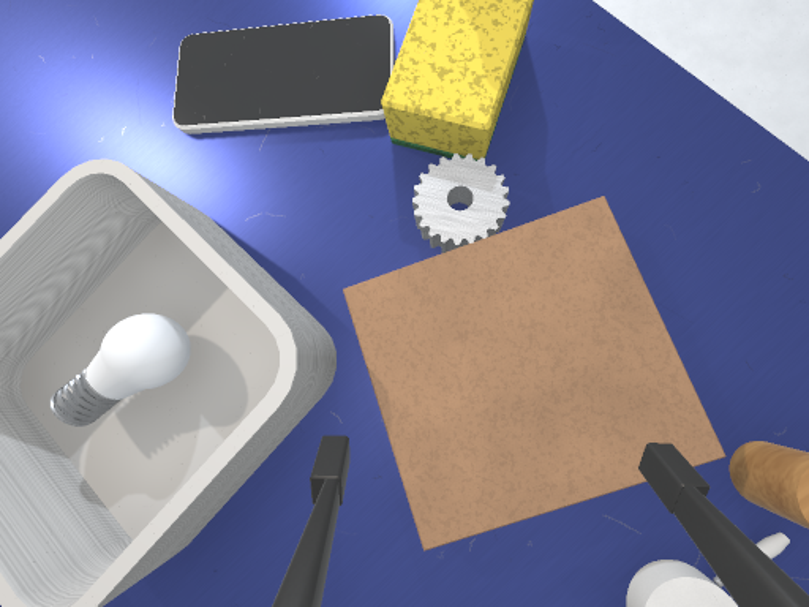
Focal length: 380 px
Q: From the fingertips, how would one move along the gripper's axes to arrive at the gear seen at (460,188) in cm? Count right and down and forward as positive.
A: [-0.1, -7.8, 11.9]
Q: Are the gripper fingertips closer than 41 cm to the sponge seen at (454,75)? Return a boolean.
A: true
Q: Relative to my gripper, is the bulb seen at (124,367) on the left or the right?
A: left
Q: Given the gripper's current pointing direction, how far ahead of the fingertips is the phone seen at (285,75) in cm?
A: 18.6
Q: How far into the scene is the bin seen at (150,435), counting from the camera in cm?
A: 22.8
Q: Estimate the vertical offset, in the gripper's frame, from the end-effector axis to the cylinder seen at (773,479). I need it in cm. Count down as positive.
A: 3.7
